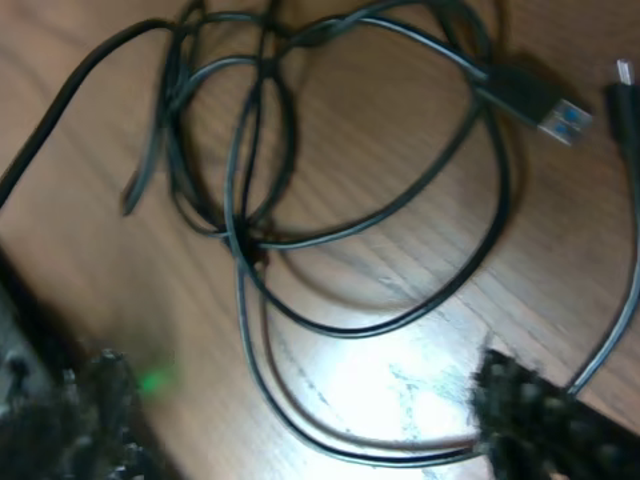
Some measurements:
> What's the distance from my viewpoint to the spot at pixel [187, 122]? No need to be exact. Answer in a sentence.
The spot at pixel [187, 122] appears at a camera distance of 26 centimeters.
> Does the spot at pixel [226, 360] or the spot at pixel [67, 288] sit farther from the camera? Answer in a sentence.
As for the spot at pixel [226, 360] and the spot at pixel [67, 288], the farther away is the spot at pixel [67, 288].
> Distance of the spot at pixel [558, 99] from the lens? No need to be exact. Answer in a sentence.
The distance from the camera to the spot at pixel [558, 99] is 17 centimeters.
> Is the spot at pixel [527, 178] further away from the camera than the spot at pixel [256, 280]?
no
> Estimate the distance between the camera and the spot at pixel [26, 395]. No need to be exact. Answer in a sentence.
The spot at pixel [26, 395] appears at a camera distance of 30 centimeters.
